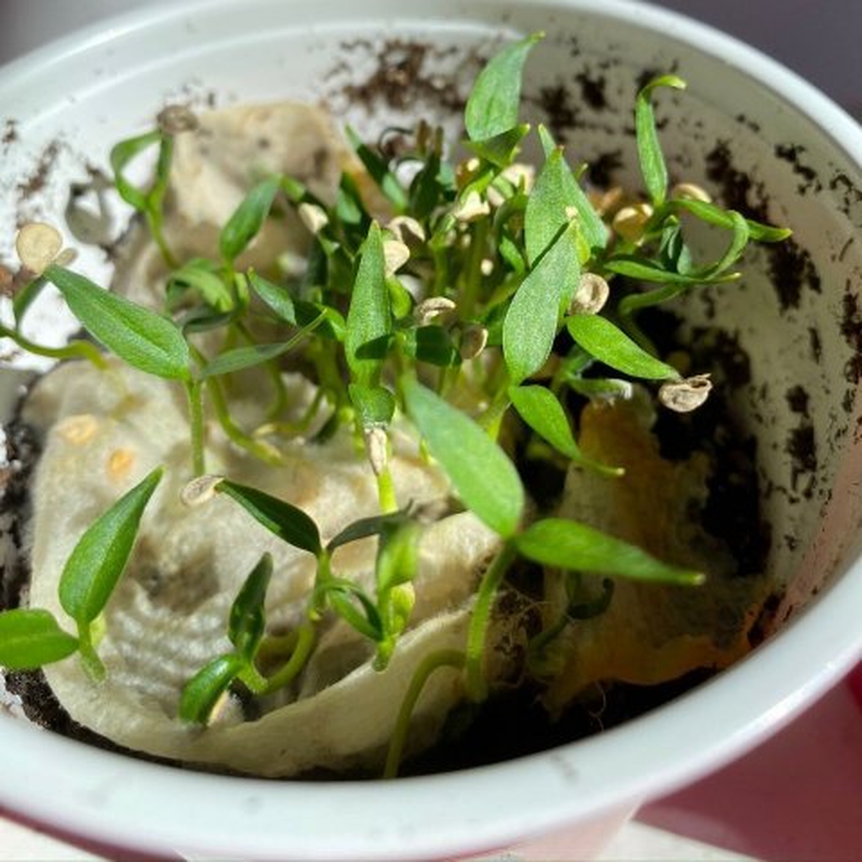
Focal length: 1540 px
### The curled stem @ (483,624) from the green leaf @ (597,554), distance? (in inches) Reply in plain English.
My estimate is 0.7 inches.

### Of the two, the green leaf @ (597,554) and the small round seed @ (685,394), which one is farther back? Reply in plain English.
I think the small round seed.

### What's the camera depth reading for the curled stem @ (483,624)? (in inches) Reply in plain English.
Around 4.3 inches.

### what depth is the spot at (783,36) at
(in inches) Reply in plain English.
About 6.4 inches from the camera.

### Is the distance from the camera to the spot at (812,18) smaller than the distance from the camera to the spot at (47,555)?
no

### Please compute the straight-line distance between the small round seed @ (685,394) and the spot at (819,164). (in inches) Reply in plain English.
My estimate is 1.0 inches.

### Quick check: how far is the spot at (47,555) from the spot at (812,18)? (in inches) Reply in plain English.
~3.7 inches

